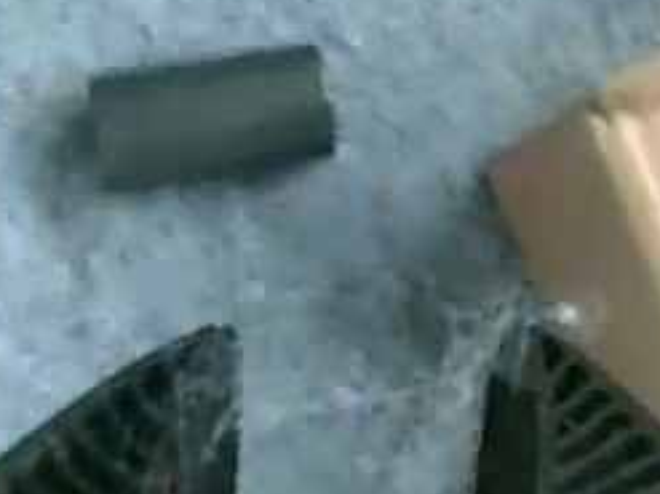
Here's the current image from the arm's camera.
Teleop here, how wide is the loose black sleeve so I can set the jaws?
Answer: 0.018 metres
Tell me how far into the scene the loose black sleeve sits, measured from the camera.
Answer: 0.169 metres, roughly.
